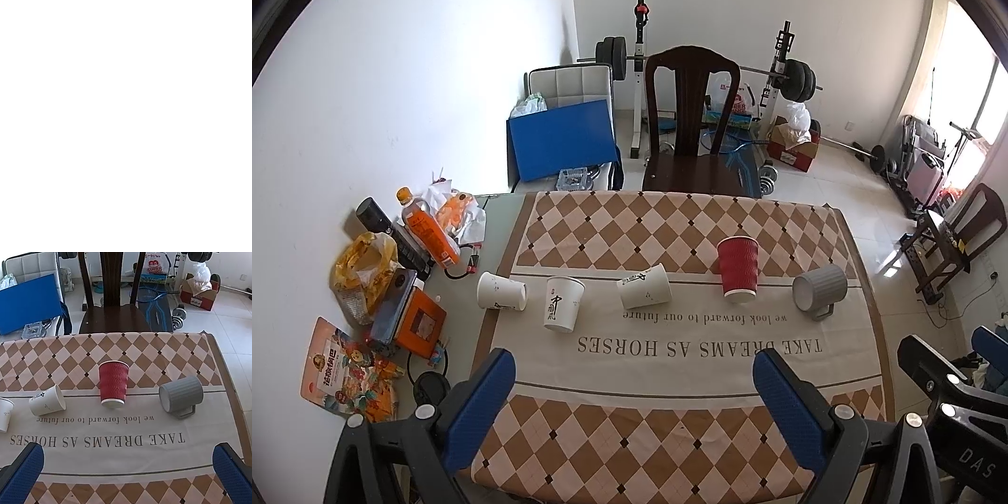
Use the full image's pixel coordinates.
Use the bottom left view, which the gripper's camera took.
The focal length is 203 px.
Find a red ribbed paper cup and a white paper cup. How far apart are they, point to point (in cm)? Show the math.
Red ribbed paper cup: pixel (113, 384), depth ≈ 52.4 cm
White paper cup: pixel (47, 404), depth ≈ 49.9 cm
Gap across the image ≈ 18.3 cm
Depth gap = 52.4 - 49.9 = 2.5 cm
Total distance = sqrt(gap across the image^2 + depth gap^2) = sqrt(18.3^2 + 2.5^2) = 18.5 cm
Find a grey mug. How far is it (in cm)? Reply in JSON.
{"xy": [181, 397], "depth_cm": 50.7}
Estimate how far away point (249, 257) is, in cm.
190.2
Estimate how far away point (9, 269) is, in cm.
105.5
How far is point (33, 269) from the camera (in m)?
1.102
